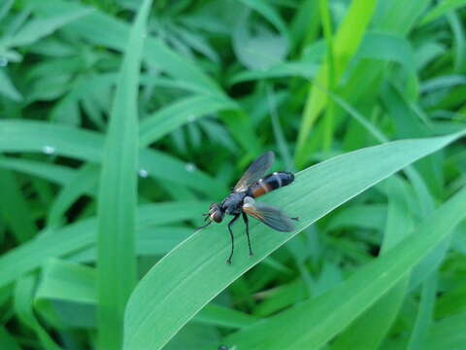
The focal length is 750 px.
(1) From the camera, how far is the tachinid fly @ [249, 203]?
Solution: 8.2 centimeters
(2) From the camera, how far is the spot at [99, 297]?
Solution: 8.9 centimeters
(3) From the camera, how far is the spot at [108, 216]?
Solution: 8.9 centimeters
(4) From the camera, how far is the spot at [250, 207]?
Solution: 8.2 centimeters
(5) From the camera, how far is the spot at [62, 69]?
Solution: 11.3 centimeters
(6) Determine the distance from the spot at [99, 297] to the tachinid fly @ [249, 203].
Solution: 2.2 centimeters
